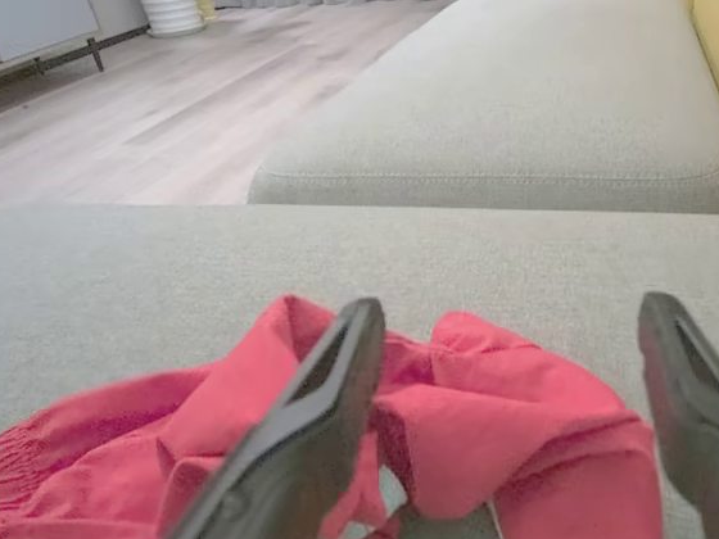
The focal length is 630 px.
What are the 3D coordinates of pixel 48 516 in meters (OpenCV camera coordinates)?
(-0.105, 0.086, 0.245)

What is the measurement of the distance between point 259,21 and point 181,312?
3.66 meters

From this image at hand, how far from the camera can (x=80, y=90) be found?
277.5 centimetres

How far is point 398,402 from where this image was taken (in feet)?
0.69

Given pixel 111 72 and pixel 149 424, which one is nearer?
pixel 149 424

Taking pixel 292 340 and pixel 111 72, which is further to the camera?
pixel 111 72

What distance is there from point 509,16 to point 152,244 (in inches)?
34.23

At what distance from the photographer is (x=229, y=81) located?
2586 mm

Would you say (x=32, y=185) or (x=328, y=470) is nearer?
(x=328, y=470)

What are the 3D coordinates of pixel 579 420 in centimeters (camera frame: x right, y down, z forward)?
(7.2, 5.0, 19.9)

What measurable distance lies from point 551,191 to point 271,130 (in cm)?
149.9

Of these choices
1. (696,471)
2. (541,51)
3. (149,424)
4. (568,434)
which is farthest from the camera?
(541,51)

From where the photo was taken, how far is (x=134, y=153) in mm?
1980

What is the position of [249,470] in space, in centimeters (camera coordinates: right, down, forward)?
(-1.3, 2.4, 8.0)

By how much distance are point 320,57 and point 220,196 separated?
4.492ft

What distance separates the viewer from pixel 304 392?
3.68 inches

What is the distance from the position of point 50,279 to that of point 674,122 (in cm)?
60.2

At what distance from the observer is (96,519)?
0.24m

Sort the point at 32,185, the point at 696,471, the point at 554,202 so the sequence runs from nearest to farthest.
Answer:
the point at 696,471 < the point at 554,202 < the point at 32,185

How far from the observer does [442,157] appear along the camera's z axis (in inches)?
26.51

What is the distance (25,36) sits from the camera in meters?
2.68

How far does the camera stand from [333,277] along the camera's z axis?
42.0 cm

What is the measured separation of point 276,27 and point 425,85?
2.88m
